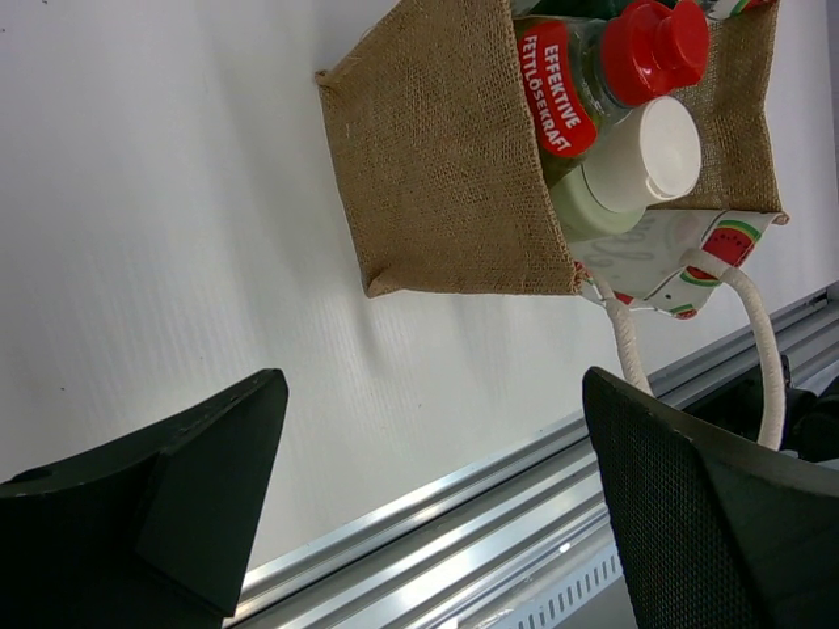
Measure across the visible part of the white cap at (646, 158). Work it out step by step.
True span ≈ 5.9 cm
Opposite edges: (589, 187), (698, 133)
Span in the image = √((698 - 589)² + (187 - 133)²) = 122 px
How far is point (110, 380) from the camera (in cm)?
25.6
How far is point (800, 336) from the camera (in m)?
0.640
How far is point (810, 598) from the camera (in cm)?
6.1
